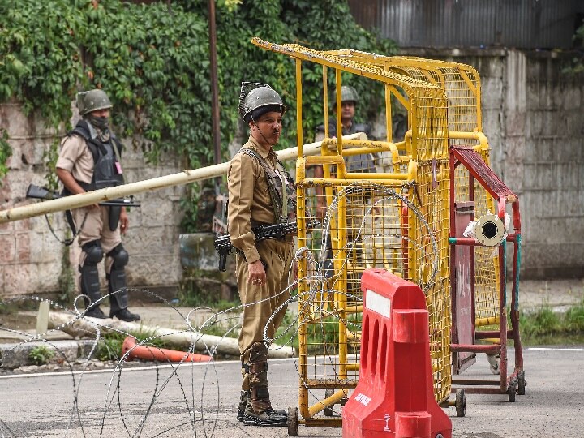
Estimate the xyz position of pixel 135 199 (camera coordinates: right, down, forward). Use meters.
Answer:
(-1.81, -0.22, 30.16)

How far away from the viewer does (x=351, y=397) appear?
46.2ft

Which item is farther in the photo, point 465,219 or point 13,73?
point 13,73

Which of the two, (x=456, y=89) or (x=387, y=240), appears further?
(x=387, y=240)

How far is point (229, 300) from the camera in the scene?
97.3 ft

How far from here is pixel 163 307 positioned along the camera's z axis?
29250mm

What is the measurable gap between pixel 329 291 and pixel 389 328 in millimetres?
2045

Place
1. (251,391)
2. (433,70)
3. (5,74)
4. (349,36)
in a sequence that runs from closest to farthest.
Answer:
(251,391) < (433,70) < (5,74) < (349,36)

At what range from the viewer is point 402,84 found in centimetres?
1559

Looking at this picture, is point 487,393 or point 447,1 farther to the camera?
point 447,1

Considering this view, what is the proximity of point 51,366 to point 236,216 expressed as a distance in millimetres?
7507

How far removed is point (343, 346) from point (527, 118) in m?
18.2

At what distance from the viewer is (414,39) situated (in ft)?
113

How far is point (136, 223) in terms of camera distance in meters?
30.4

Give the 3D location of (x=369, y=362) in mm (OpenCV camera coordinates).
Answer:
(413, 768, 13852)

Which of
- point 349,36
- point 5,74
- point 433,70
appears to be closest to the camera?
point 433,70

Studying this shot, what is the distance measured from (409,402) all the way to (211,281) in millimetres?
17045

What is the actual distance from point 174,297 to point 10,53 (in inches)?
162

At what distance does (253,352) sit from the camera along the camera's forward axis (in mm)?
16578

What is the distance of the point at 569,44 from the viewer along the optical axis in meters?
35.7

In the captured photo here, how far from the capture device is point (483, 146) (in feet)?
68.5

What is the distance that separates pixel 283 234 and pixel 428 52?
56.8ft

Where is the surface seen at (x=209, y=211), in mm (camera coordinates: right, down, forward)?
(-970, -91, 30594)
